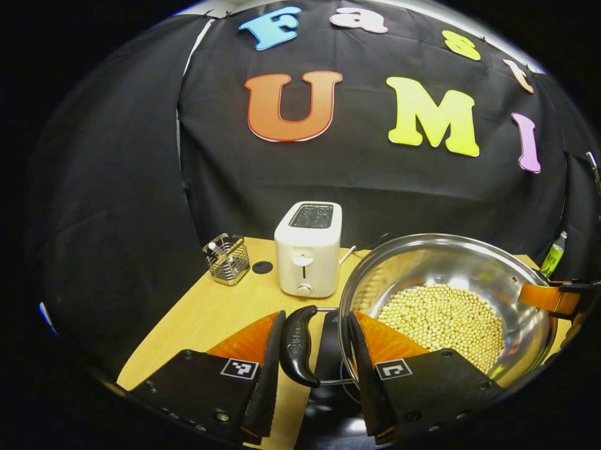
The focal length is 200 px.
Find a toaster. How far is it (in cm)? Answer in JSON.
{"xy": [308, 248], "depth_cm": 31.8}
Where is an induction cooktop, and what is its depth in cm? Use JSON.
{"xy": [330, 350], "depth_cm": 23.0}
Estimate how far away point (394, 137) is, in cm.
52.0
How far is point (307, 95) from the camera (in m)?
0.465
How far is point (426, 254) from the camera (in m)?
0.223
